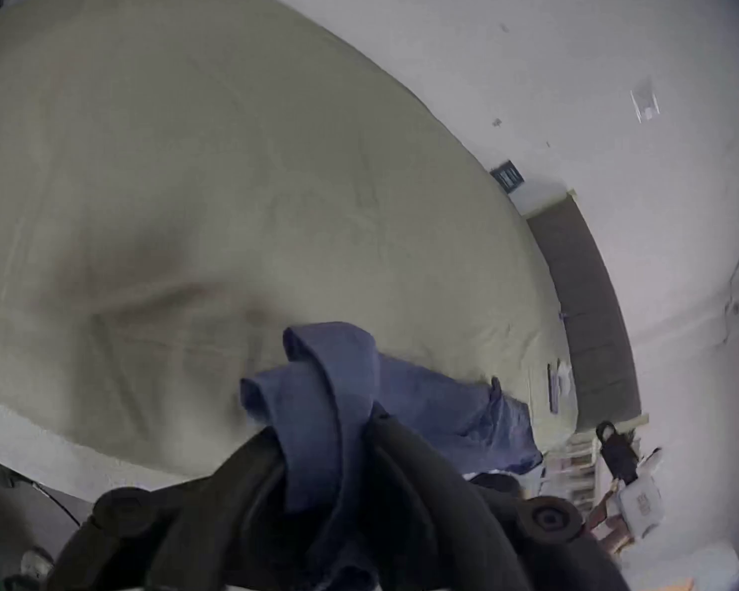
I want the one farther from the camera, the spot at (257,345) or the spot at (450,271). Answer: The spot at (450,271).
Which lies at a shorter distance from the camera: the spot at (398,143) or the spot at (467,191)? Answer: The spot at (398,143).
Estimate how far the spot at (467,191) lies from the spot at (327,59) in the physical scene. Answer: About 53.4 centimeters.
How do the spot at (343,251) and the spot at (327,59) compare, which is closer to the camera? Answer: The spot at (343,251).
